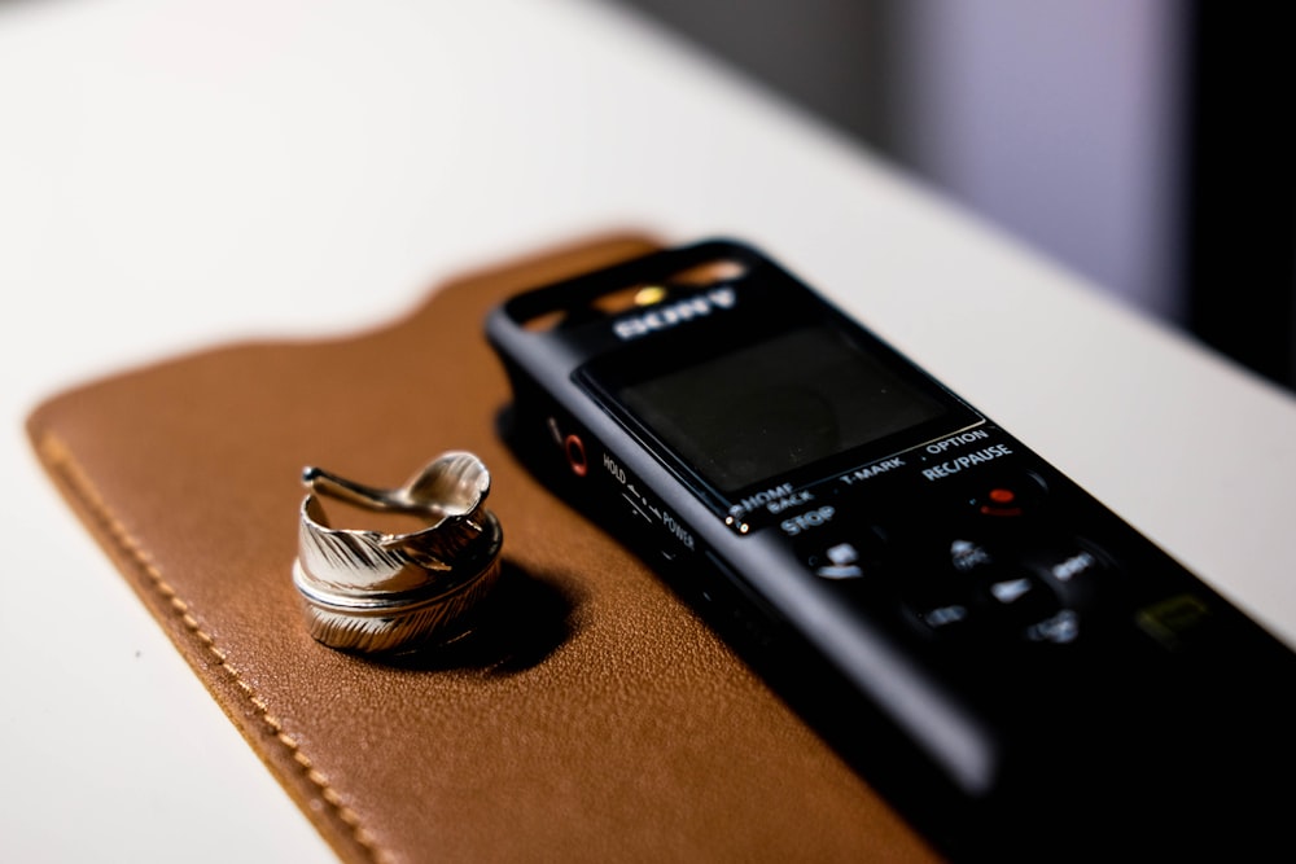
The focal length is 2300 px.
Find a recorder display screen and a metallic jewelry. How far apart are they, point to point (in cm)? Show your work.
Recorder display screen: at (776, 406), depth ≈ 24.0 cm
Metallic jewelry: at (397, 565), depth ≈ 22.3 cm
Difference across the image ≈ 4.1 cm
Depth difference = 24.0 − 22.3 = 1.7 cm
Distance = √(difference across the image² + depth difference²) = √(4.1² + 1.7²) = 4.4 cm
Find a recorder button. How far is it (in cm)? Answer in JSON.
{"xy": [844, 555], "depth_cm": 21.6}
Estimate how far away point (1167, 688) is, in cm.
20.1
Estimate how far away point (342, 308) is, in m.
0.31
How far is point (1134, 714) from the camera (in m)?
0.20
